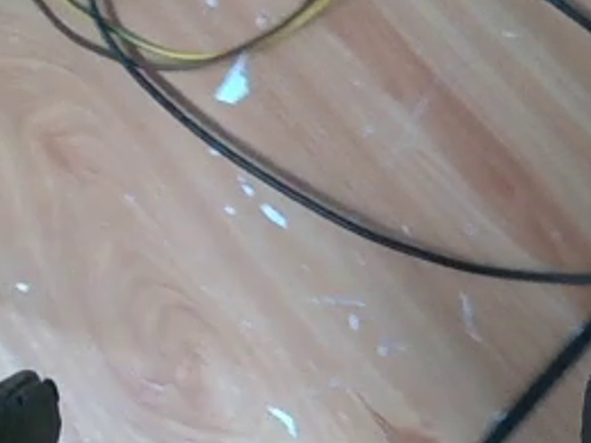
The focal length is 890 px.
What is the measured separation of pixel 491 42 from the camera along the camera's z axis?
9.91 inches

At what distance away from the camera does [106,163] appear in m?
0.27

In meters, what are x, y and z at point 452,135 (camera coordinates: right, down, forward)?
(0.044, -0.024, 0.248)

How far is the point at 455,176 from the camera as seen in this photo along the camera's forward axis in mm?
245

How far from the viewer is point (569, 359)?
228 millimetres

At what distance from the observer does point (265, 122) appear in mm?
260

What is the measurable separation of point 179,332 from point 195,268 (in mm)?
19

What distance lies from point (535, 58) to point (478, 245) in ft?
0.18

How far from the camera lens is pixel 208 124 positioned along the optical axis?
0.866 ft

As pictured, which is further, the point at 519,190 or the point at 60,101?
the point at 60,101

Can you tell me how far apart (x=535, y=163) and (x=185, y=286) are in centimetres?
10.3

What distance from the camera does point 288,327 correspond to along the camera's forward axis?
24.5 centimetres

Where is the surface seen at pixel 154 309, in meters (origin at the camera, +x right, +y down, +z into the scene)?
(-0.040, 0.025, 0.255)

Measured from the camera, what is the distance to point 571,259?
9.20 inches

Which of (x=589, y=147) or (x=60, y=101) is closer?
(x=589, y=147)

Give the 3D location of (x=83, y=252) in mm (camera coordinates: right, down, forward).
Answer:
(-62, 9, 263)

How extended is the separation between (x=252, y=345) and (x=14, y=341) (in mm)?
72

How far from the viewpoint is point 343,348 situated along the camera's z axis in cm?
24.1

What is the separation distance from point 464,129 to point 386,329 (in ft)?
0.20

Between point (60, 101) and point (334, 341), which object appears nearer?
point (334, 341)
